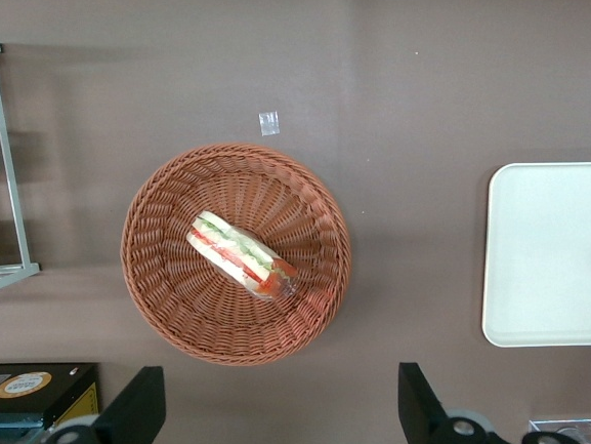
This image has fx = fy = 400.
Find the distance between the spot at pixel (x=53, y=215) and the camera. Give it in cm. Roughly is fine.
~57 centimeters
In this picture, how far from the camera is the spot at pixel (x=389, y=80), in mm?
~529 millimeters
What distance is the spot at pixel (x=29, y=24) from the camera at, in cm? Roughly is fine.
~54 centimeters
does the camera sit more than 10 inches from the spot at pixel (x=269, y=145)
yes
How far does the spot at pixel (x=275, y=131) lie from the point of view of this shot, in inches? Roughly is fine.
~21 inches
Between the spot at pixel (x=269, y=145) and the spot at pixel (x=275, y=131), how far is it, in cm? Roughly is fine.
~2 centimeters
